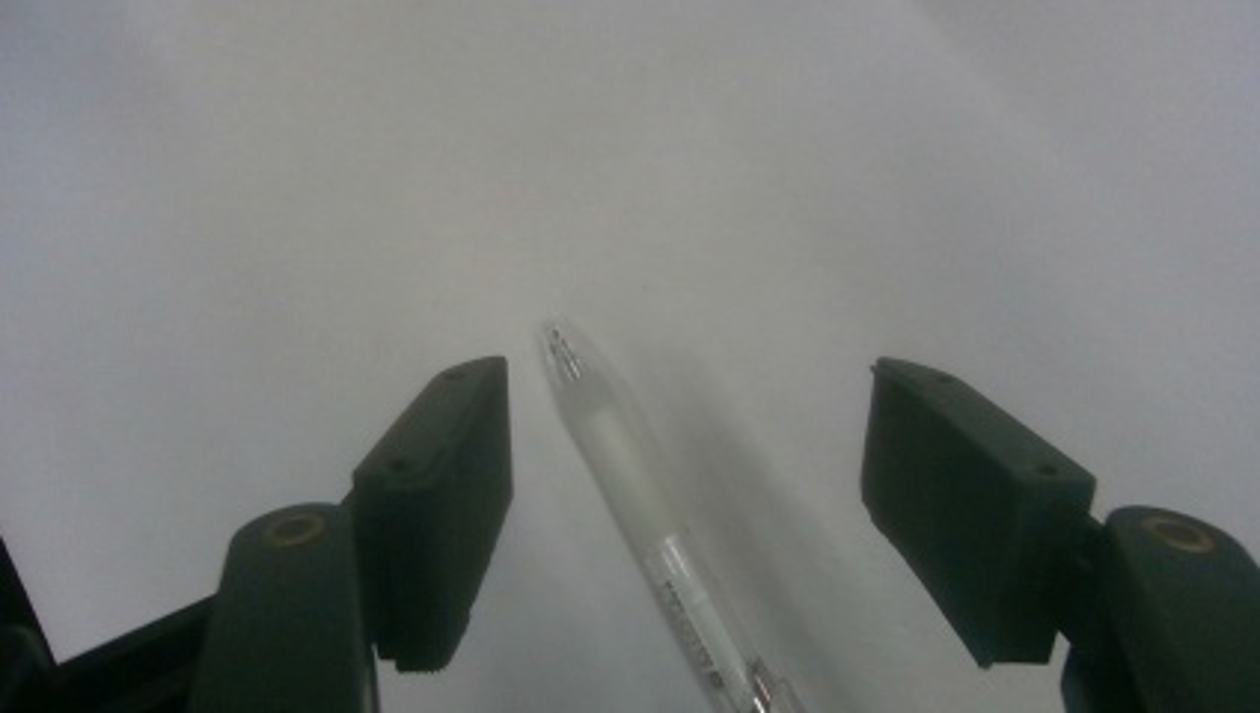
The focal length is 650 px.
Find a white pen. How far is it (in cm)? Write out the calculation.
Pixel: (610, 432)
Endpoints: (628, 543), (680, 514)
Span in the image = √((680 - 628)² + (543 - 514)²) = 60 px
Actual span ≈ 1.3 cm
Depth = focal length · actual span / span in the image = 650 · 1.3 / 60 = 14.1 cm
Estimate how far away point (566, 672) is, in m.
0.14
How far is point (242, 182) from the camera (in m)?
0.16
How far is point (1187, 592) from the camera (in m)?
0.06
